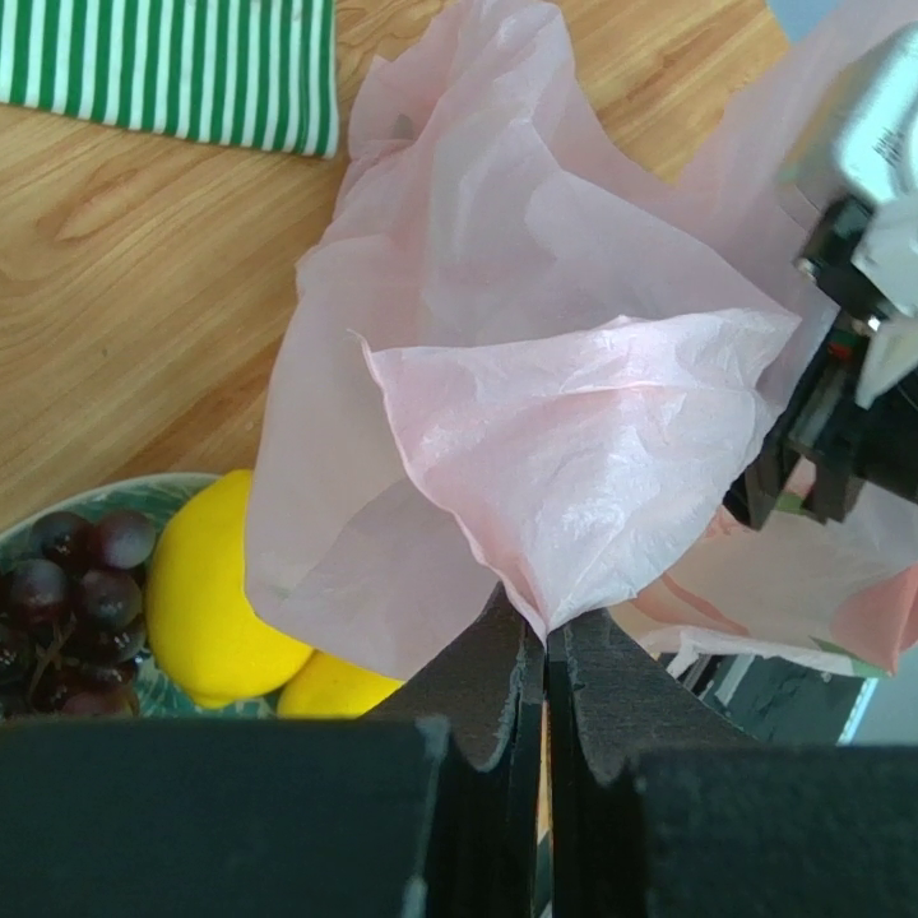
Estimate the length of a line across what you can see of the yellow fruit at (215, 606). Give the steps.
True span ≈ 7.2 cm
Edges: (182, 508), (247, 696)
Span in the image = √((247 − 182)² + (696 − 508)²) = 199 px
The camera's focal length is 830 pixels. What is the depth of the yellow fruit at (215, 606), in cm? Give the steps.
Distance = focal length × true span / span in the image = 830 × 7.2 / 199 = 30.0 cm
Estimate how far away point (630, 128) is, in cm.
54.0
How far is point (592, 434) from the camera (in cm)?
11.7
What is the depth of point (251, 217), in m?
0.384
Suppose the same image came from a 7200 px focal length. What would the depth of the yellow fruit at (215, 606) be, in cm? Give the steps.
Distance = focal length × true span / span in the image = 7200 × 7.2 / 199 = 260.5 cm
